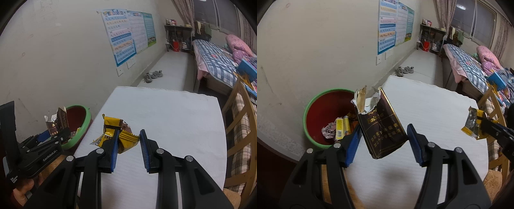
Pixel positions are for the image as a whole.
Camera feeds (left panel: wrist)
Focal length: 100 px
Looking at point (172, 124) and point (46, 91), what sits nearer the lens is point (172, 124).
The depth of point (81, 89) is 25.2 inches.
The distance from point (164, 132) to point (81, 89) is 23.7 inches.
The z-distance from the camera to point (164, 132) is 12.1 inches.
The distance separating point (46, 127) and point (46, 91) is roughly 9.2 inches.
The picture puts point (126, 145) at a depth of 4.4 inches.
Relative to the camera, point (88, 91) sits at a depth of 27.4 inches.
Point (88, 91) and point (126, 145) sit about 26.8 inches from each other.
